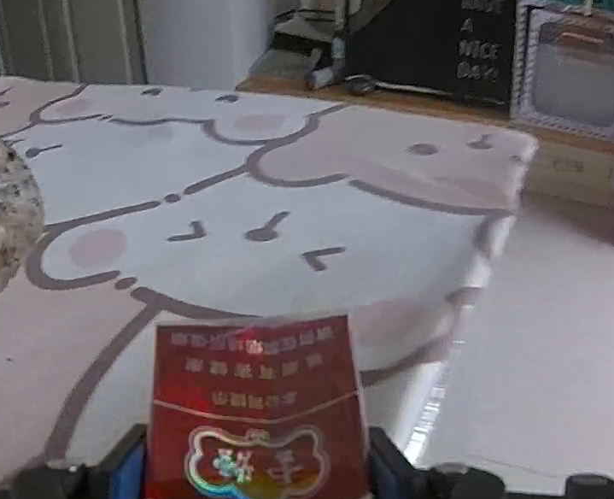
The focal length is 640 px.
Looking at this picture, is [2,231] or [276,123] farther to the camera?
[276,123]

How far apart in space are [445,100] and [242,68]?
2.578 feet

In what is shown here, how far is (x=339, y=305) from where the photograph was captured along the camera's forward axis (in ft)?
1.135

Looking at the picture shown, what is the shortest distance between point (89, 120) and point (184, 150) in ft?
0.526

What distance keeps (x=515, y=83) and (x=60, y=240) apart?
1763mm

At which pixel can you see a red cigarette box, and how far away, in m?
(259, 425), 0.124 m

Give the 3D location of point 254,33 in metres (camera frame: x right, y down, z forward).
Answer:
(-0.196, -0.836, 2.362)

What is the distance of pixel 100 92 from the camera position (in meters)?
0.712

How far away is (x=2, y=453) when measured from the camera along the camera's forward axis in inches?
10.03

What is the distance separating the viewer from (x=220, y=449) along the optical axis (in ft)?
0.393

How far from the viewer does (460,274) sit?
1.198 feet

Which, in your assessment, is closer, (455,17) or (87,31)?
(455,17)

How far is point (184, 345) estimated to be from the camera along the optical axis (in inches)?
5.51

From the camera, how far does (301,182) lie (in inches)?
18.91

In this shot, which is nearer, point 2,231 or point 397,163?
point 2,231

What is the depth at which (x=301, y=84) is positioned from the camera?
2292mm

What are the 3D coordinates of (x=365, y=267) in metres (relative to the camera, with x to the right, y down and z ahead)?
(0.035, 0.011, 0.378)

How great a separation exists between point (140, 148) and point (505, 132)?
33.1 centimetres
